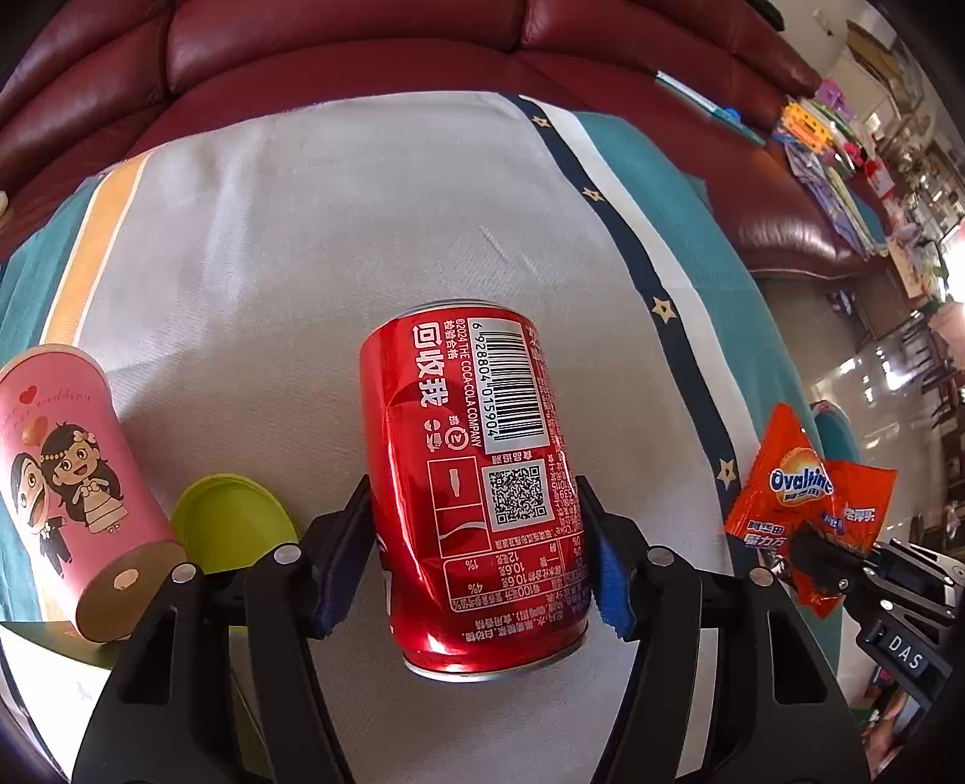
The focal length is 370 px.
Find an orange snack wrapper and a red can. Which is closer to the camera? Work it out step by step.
Orange snack wrapper: pixel (778, 488), depth ≈ 11.9 cm
Red can: pixel (474, 494), depth ≈ 7.9 cm
Depths: 7.9 < 11.9
Closer to the camera: red can
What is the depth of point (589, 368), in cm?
15.5
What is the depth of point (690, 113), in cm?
49.1
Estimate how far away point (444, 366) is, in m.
0.087
